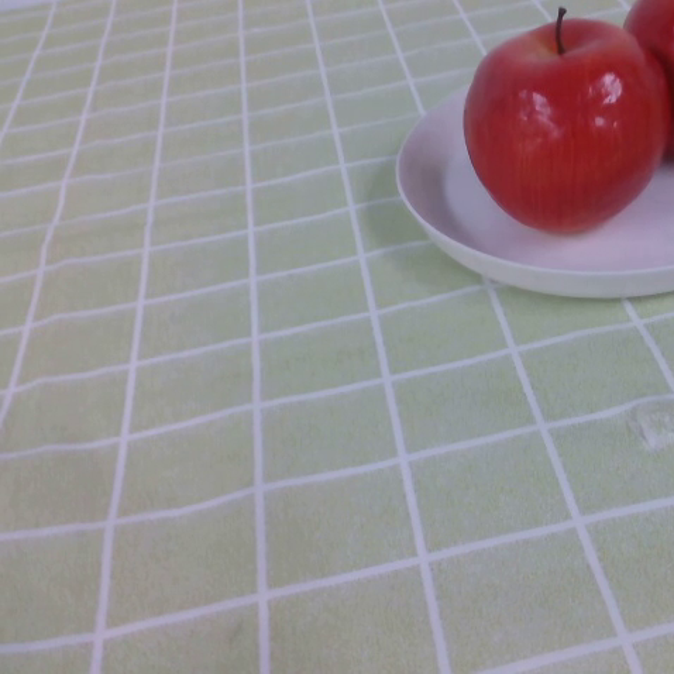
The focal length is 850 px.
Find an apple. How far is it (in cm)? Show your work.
Position in the image: (566, 103)
Opposite edges: (480, 181), (655, 63)
Apparent span = sqrt((655 - 480)^2 + (181 - 63)^2) = 211 px
True span ≈ 7.8 cm
Depth = focal length * true span / apparent span = 850 * 7.8 / 211 = 31.4 cm
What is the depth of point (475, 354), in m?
0.316
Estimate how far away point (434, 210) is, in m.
0.378
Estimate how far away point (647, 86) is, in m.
0.313
